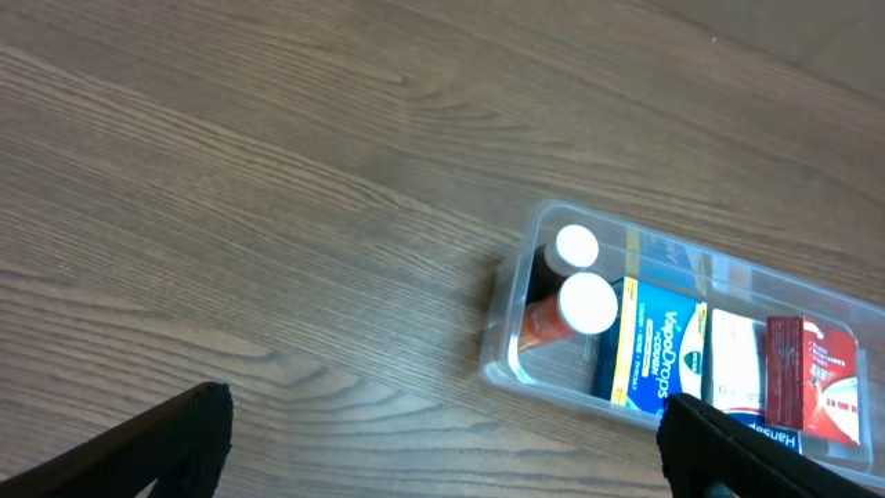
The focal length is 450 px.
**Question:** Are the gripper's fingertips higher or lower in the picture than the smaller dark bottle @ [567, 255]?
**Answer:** lower

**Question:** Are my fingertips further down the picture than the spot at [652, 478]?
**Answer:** no

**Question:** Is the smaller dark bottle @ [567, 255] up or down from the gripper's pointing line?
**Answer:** down

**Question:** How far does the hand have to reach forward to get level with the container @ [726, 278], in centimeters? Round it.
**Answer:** 23 cm

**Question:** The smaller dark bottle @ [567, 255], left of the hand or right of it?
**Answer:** right

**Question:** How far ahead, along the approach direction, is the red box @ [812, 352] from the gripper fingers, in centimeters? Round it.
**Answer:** 20 cm

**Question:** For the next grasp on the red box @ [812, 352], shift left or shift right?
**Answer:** right

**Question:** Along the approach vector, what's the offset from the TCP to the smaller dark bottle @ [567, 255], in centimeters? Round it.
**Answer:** 18 cm

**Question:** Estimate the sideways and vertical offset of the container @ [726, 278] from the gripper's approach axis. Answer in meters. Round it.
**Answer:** right 0.22 m / down 0.10 m

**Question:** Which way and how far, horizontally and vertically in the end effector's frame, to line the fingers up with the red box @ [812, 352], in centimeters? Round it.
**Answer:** right 28 cm / down 15 cm

